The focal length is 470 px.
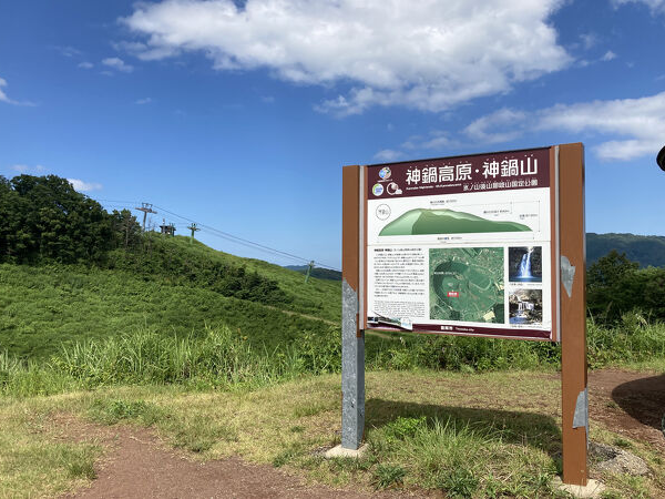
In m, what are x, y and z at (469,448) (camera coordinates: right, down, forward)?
(1.04, 1.52, 3.55)

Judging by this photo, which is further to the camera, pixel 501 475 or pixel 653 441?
pixel 653 441

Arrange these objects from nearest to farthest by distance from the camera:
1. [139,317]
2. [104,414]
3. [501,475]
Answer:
[501,475] < [104,414] < [139,317]

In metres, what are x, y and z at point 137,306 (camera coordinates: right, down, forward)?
(-17.06, 5.01, 41.05)

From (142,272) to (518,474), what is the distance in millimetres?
48460

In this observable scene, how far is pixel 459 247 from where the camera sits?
3601 millimetres

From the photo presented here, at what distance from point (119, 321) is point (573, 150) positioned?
3878cm

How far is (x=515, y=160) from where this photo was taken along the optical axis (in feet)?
11.3

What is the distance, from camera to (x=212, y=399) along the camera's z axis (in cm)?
588

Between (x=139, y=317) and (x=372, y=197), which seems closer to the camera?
(x=372, y=197)

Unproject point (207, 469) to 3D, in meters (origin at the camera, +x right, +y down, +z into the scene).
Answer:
(-1.01, 1.78, 3.78)

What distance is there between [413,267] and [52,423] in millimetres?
4310

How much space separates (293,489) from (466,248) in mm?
2173

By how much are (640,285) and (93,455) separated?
16460mm

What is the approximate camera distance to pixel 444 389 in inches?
239

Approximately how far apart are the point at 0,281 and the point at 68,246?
6.17 meters

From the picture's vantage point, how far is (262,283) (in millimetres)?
51633

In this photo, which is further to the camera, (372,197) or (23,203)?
(23,203)

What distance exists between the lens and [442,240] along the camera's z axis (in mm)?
3670

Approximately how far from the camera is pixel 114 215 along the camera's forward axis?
47799 mm

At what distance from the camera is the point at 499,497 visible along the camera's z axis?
304 centimetres

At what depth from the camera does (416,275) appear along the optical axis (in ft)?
12.4

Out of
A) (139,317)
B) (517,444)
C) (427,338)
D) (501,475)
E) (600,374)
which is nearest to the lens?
(501,475)
